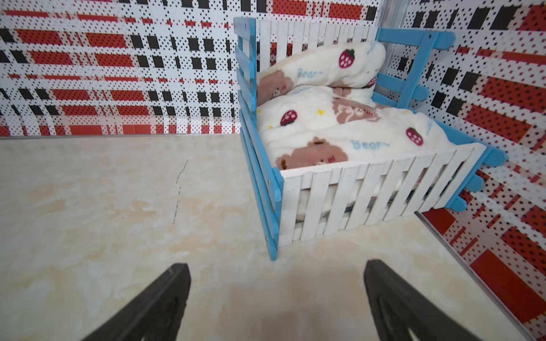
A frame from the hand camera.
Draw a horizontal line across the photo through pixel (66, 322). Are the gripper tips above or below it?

In the photo, the gripper tips are above pixel (66, 322).

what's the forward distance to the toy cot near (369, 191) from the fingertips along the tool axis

The fingertips would draw even with the toy cot near (369, 191) after a forward move of 0.124 m.

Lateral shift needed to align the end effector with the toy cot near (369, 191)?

Lining my fingers up with the toy cot near (369, 191) takes a sideways move of 0.108 m to the right.

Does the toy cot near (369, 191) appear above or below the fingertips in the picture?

The toy cot near (369, 191) appears above the fingertips in the picture.

